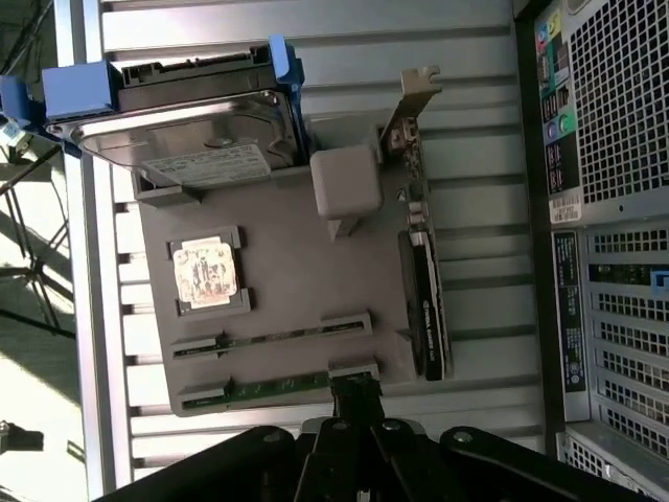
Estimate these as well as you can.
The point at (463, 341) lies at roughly 323 mm from the camera.
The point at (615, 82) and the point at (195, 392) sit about 330 mm from each other.
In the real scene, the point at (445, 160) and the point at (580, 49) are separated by 110 mm, point to point.
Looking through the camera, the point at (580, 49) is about 260 mm away.
